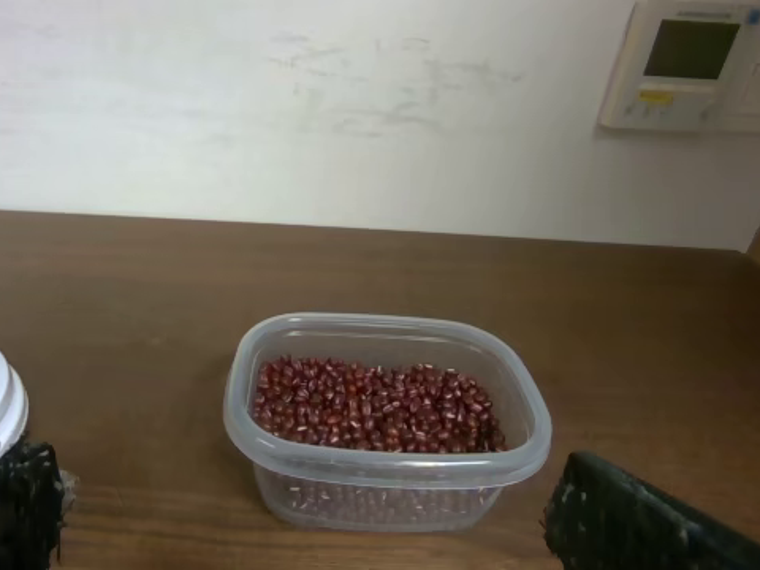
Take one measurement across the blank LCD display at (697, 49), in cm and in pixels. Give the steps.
Actual size ≈ 8.0 cm
Opposite edges: (652, 47), (728, 52)
Size in pixels = √((728 - 652)² + (52 - 47)²) = 76 px
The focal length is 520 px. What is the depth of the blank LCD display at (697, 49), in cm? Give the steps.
Distance from the camera = focal length · actual size / size in pixels = 520 · 8.0 / 76 = 54.7 cm
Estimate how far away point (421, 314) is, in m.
0.467
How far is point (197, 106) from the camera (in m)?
0.561
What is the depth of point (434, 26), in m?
0.522
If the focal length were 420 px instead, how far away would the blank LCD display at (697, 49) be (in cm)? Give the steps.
Distance from the camera = focal length · actual size / size in pixels = 420 · 8.0 / 76 = 44.2 cm
